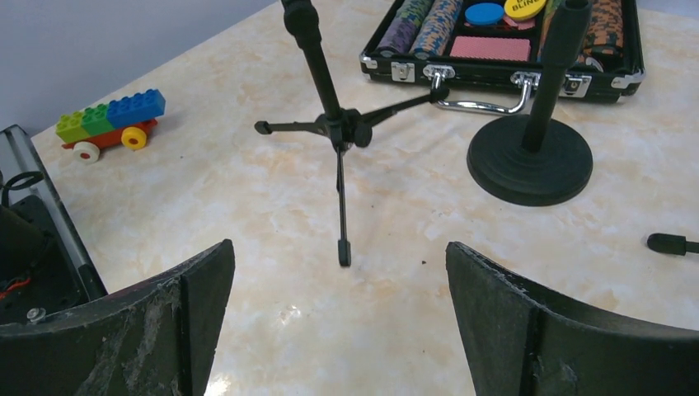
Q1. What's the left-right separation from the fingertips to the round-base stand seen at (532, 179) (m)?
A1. 0.166 m right

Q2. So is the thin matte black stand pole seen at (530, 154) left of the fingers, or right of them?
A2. Right

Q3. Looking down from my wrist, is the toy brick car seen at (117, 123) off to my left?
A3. Yes

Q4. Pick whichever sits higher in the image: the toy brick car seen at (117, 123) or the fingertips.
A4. The toy brick car seen at (117, 123)

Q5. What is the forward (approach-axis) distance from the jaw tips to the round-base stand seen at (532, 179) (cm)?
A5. 13.6 cm

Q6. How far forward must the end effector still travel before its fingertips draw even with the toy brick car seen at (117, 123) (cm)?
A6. 27.7 cm

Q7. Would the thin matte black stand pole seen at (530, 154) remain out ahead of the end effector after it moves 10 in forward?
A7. No

